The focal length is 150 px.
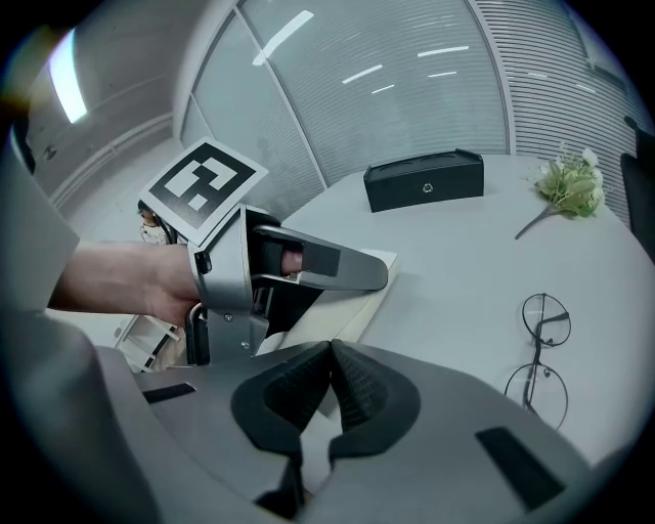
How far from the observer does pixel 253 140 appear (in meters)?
1.03

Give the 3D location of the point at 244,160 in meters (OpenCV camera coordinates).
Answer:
(-0.068, -0.082, 0.100)

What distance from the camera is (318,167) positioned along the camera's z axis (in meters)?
0.97

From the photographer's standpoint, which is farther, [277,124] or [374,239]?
[277,124]

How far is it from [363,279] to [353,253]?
0.02 metres

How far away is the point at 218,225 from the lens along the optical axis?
0.09 m

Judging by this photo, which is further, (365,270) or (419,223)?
(419,223)

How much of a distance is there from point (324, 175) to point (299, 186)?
0.910ft

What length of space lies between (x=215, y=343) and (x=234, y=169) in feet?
0.44

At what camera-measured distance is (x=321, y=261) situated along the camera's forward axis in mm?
113

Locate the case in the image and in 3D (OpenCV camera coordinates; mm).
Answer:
[349, 307], at (16, 38, 129)

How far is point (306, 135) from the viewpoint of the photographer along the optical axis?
0.84 meters

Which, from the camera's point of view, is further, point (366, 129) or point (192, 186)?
point (366, 129)

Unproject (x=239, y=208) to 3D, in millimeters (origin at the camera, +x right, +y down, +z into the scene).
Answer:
(-62, -38, 95)

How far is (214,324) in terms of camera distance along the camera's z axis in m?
0.10

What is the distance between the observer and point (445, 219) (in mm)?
219

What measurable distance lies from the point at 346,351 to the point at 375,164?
0.99m

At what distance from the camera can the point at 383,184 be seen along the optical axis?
0.29 meters
